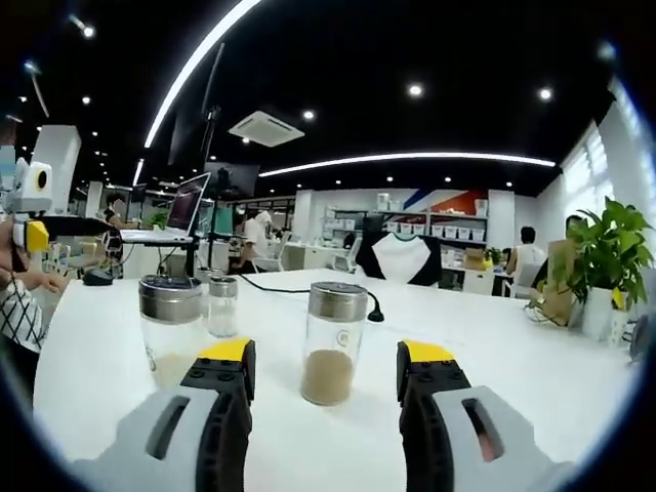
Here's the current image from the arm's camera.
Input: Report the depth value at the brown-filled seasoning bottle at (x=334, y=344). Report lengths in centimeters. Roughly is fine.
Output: It's 17 cm away.
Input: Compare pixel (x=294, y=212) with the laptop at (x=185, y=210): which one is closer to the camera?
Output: That's the laptop at (x=185, y=210).
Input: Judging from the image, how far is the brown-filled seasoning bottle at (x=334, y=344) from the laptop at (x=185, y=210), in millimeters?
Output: 778 mm
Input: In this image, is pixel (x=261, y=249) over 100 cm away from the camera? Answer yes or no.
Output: yes
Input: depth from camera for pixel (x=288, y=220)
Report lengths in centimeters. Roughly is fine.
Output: Somewhere near 584 cm.
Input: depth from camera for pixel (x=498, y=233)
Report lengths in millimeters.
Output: About 3572 mm from the camera.
